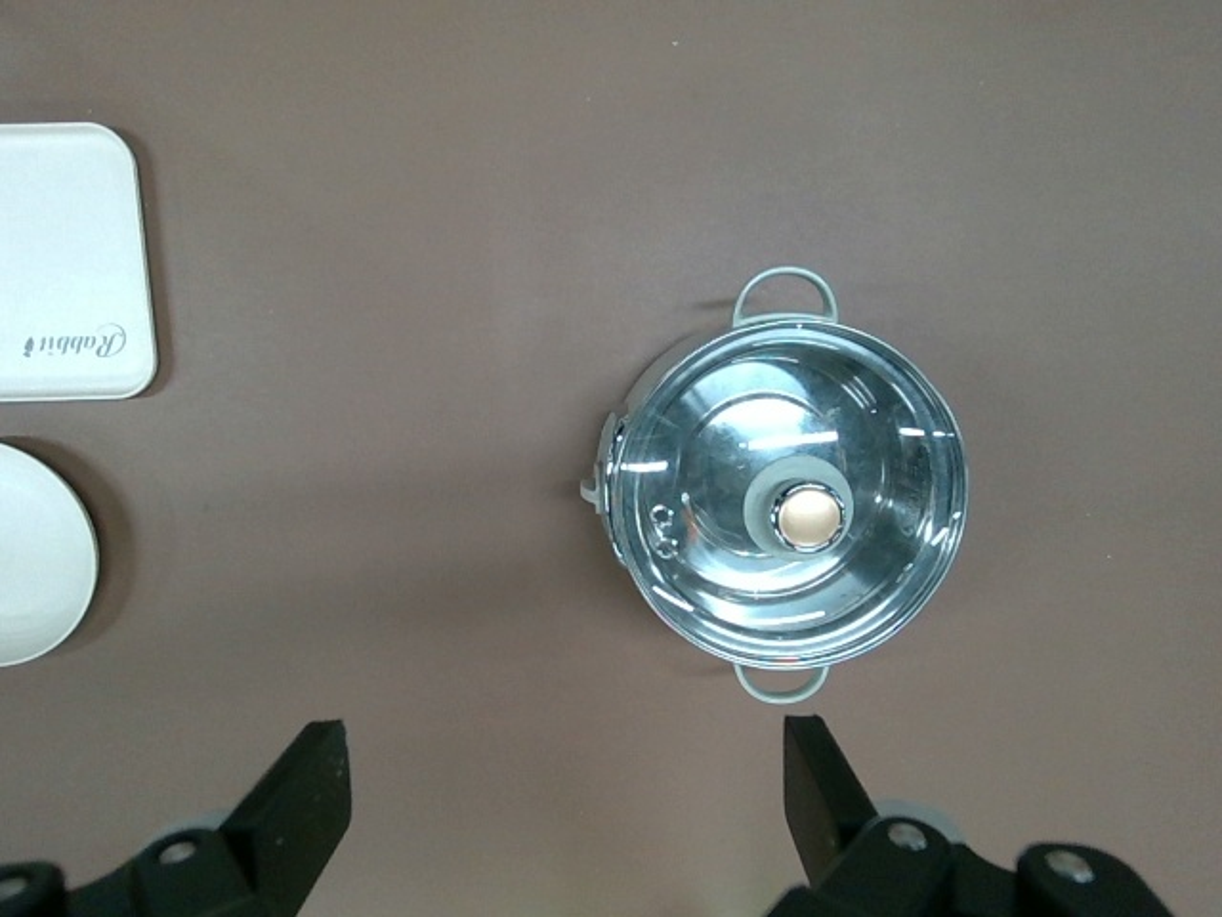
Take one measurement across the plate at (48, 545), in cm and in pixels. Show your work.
Real span ≈ 16.2 cm
Edge pixels: (49, 469), (49, 650)
Span in the image = 650 - 469 = 181 px
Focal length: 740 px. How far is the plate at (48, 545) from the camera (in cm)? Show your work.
Distance from the camera = focal length * real span / span in the image = 740 * 16.2 / 181 = 66.2 cm
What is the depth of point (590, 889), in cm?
68.4
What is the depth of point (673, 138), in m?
0.59
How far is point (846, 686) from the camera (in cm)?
65.5
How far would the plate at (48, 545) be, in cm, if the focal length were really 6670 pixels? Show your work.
Distance from the camera = focal length * real span / span in the image = 6670 * 16.2 / 181 = 597.0 cm
